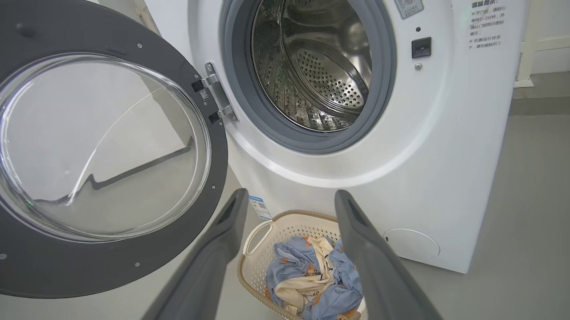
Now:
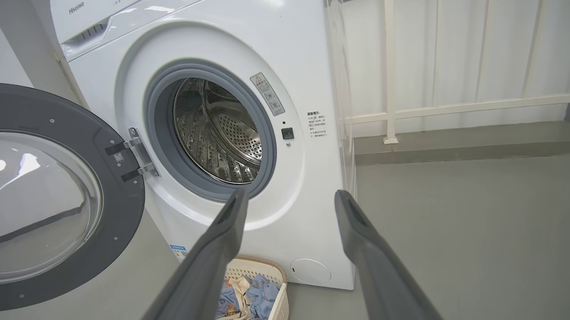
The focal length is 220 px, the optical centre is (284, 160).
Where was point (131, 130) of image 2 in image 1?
[207, 65]
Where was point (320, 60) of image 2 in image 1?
out of view
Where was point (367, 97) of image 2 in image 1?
hidden
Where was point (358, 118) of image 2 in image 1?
hidden
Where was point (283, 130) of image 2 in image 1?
[414, 42]
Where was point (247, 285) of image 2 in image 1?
[330, 248]
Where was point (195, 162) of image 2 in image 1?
[275, 107]
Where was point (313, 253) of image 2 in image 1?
[424, 222]
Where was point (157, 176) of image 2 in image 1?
[236, 121]
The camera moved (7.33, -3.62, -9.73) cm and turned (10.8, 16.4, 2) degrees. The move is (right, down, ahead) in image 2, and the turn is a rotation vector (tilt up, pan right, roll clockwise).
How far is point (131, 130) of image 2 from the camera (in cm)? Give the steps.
In image 1: (207, 65)
Lens distortion: small
With the camera's turn undone = (207, 65) rotated by (-10.8, -16.4, -2) degrees = (131, 105)
Parallax in y = 105 − 130 = -25 px
Pixels from centre = 105 − 160 = -55 px
Depth = (focal length × move down − pixels from centre × move ahead) / parallax = (220 × (-3.62) − (-55) × (-9.73)) / (-25) = (-796.4 − 535.15) / (-25) = -1331.55 / (-25) = 53.3 cm
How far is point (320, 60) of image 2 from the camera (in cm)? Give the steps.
In image 1: out of view, so can't triangulate
Depth by eye ≈ 32.8 cm
